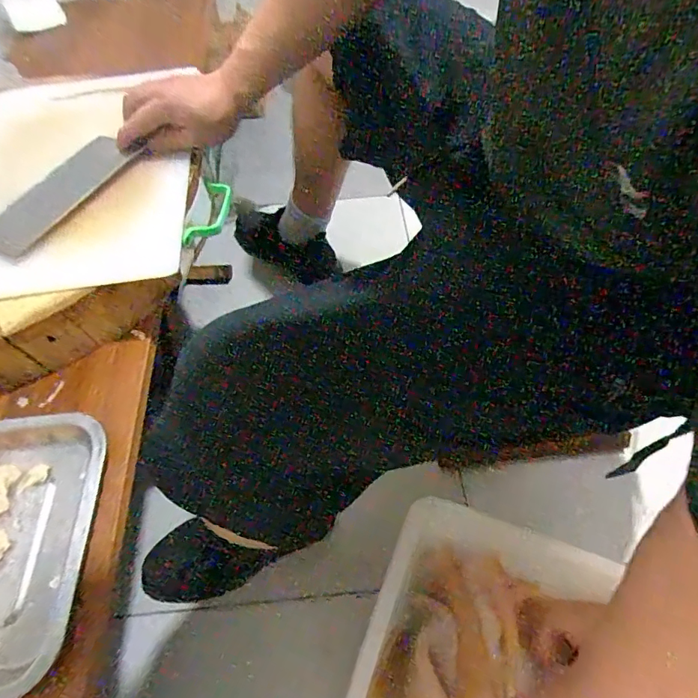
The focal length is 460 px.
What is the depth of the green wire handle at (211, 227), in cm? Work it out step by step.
Edge pixels: (216, 182), (188, 246)
Real span ≈ 8.0 cm
Apparent span = √((216 − 188)² + (246 − 182)²) = 70 px
Depth = focal length × real span / apparent span = 460 × 8.0 / 70 = 52.6 cm
